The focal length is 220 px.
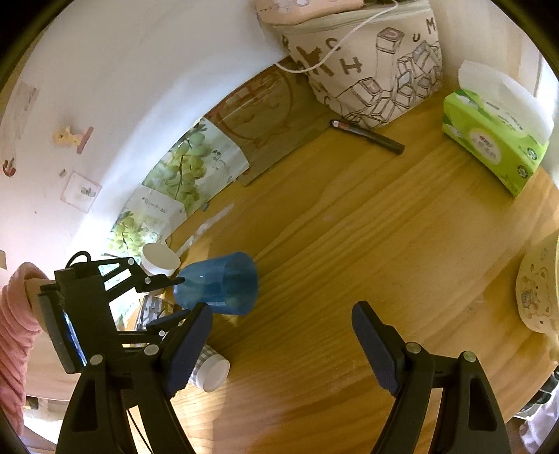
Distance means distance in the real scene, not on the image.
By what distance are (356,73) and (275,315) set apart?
280mm

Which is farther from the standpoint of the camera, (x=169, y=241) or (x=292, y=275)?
(x=169, y=241)

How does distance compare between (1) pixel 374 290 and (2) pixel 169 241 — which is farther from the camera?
(2) pixel 169 241

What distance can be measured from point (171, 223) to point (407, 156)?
40.7cm

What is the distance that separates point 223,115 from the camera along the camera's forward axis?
0.273 metres

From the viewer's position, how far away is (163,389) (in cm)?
5.4

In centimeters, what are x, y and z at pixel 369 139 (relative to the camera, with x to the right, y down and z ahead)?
(10.8, -13.4, 23.3)

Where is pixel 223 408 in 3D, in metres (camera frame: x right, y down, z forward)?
(-0.082, 0.222, 0.226)

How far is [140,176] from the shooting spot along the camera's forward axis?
284 mm

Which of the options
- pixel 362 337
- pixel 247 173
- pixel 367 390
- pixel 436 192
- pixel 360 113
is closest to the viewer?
pixel 362 337

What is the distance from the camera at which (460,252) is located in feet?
0.523

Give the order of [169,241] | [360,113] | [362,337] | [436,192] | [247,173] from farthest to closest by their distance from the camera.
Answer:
[169,241]
[247,173]
[360,113]
[436,192]
[362,337]

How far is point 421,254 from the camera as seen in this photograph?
0.180 m

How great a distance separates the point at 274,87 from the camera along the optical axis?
0.265 m

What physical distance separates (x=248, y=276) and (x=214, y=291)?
0.043 m

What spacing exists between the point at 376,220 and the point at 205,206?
26.7 centimetres

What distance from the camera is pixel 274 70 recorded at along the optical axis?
0.787 feet

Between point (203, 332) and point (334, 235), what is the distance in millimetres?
171

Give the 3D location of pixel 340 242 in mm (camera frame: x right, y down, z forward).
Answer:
(61, -4, 223)

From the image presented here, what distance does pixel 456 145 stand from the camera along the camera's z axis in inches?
7.08

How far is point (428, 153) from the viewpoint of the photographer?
19.8cm

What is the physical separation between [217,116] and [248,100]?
53 mm

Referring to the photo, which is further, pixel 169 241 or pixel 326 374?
pixel 169 241
